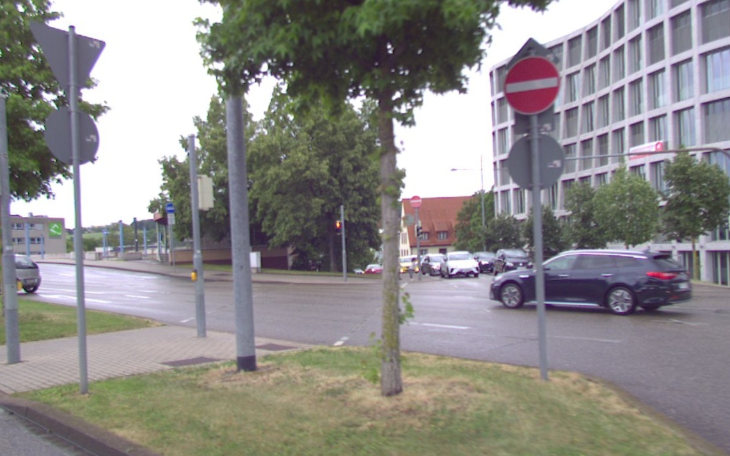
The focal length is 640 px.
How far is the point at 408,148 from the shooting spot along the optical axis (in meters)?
5.83

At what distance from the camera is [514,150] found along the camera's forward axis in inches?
2977

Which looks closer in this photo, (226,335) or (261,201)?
(226,335)

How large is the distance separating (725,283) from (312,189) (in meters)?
25.1

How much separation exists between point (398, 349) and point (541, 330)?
3999 millimetres

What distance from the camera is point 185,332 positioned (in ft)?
40.3

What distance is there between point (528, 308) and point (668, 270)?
11.5 ft

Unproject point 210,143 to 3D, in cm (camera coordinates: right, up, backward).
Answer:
(-906, 479, -3726)

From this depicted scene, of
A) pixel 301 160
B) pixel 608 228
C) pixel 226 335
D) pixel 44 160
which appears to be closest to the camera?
pixel 226 335

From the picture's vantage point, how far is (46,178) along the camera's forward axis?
49.5 feet

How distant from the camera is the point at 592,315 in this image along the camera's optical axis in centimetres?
1436

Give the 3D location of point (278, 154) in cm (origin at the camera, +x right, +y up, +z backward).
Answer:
(-451, 372, -3319)

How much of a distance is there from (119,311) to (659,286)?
44.1 feet

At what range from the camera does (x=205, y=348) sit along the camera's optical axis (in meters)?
9.91

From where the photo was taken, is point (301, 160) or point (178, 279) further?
point (178, 279)

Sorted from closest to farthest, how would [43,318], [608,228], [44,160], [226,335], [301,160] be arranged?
1. [226,335]
2. [43,318]
3. [44,160]
4. [301,160]
5. [608,228]

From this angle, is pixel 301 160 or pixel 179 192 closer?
pixel 301 160

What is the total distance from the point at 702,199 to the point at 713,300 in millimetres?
17642

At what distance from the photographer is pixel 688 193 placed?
29.5 meters

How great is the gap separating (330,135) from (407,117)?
30400 millimetres

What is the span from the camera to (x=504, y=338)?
11.0 m

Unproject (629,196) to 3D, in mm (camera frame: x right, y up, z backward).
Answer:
(14826, 1694, -36445)

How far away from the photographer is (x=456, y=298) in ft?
65.2
